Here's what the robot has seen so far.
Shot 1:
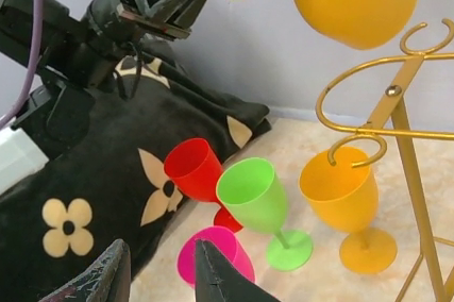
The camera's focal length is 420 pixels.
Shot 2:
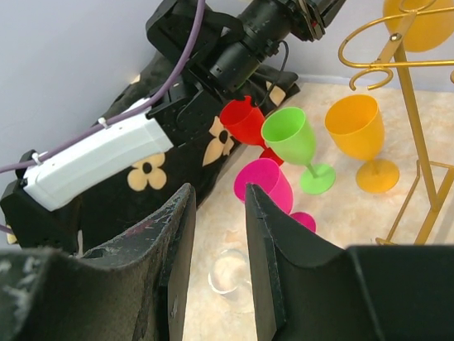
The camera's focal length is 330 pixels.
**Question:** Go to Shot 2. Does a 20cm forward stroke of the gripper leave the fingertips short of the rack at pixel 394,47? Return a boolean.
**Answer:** false

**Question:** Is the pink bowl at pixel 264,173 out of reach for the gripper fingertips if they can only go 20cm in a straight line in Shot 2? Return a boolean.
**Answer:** true

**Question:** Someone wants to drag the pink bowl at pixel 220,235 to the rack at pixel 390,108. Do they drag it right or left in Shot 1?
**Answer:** right

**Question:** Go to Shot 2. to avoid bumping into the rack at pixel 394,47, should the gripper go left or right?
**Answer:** left

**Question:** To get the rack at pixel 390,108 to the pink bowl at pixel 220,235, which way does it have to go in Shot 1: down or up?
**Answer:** down

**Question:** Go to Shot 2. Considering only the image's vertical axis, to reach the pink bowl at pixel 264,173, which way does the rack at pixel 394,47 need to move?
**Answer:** down

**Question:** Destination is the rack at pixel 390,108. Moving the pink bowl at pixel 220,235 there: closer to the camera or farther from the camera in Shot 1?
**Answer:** closer

